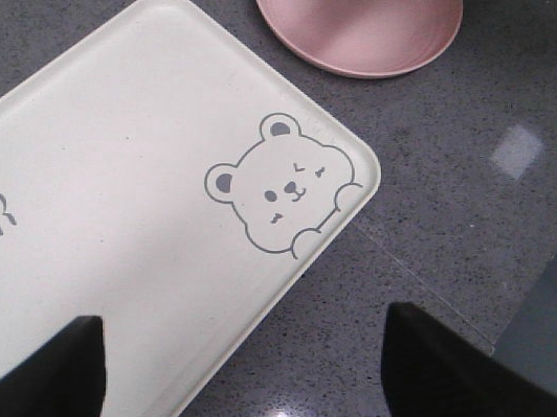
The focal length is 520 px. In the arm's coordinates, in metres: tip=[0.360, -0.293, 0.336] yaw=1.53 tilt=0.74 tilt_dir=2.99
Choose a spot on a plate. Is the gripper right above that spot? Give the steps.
Plate: pixel (386, 36)
Spot straight below the gripper: (194, 383)
Gap right in the picture ≈ 0.170 m
Gap up in the picture ≈ 0.312 m
Picture right, in the arm's axes = (cos(yaw), sin(yaw)) = (cos(1.53), sin(1.53)) = (0.041, 0.999)
Picture up, in the arm's axes = (-sin(yaw), cos(yaw)) = (-0.999, 0.041)
Move = gap right × picture right + gap up × picture up = 0.170 × (0.041, 0.999) + 0.312 × (-0.999, 0.041) = (-0.305, 0.183) m
Target = tip + move = (0.360, -0.293) + (-0.305, 0.183) = (0.055, -0.110) m
Distance to move = √((-0.305)² + 0.183²) = 0.356 m
Lined up (within 0.02 m)? 0.356 ≥ 0.02, so no
